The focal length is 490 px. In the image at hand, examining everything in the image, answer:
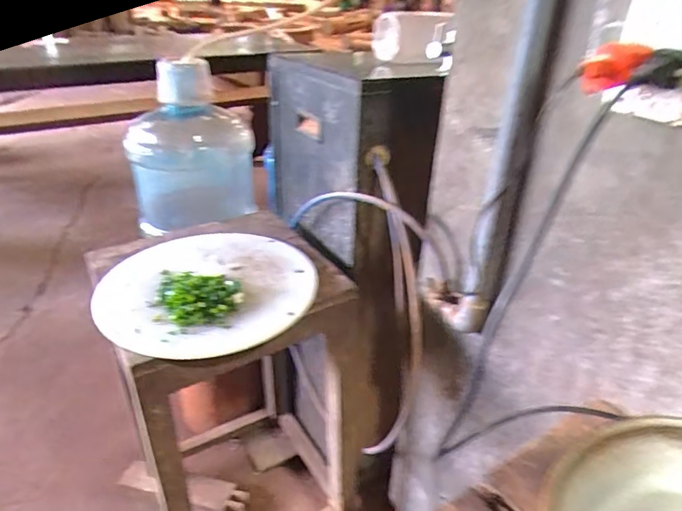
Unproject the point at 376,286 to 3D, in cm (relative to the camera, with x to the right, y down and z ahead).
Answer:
(6.6, 5.8, 90.1)

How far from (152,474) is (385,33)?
108.6cm

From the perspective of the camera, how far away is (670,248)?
1.608 feet

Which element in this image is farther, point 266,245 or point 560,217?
point 266,245

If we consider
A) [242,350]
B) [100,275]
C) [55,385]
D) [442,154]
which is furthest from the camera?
[55,385]

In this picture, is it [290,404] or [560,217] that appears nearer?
[560,217]

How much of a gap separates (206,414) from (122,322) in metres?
0.69

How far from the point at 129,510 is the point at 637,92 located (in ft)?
4.13

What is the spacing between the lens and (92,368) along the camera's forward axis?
1.51 metres

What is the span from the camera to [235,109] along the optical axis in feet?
6.93

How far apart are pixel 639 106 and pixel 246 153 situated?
708 millimetres

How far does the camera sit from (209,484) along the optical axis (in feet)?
3.70

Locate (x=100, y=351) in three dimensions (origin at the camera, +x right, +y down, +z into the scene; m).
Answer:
(-0.773, 0.309, 1.579)

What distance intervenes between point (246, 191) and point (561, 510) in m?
0.82

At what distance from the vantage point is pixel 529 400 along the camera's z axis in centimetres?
69.6

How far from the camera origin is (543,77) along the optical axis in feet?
1.82

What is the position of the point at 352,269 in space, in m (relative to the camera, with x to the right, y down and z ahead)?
(0.021, 0.025, 0.868)

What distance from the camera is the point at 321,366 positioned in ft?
3.52

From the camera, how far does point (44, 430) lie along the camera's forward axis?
1.33 m

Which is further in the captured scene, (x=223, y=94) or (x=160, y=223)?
(x=223, y=94)

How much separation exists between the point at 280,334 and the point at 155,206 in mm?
512

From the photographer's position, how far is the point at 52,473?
1.23 m

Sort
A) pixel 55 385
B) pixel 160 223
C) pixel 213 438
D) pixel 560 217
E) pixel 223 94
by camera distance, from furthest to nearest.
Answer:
pixel 223 94 > pixel 55 385 > pixel 213 438 > pixel 160 223 > pixel 560 217
